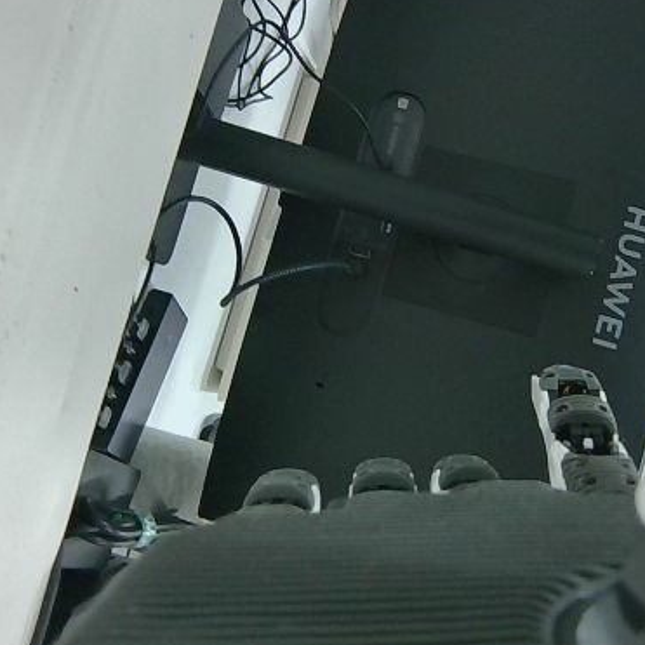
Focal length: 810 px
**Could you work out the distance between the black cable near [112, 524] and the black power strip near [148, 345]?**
0.160 m

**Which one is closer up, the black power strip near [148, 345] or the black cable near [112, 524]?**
The black cable

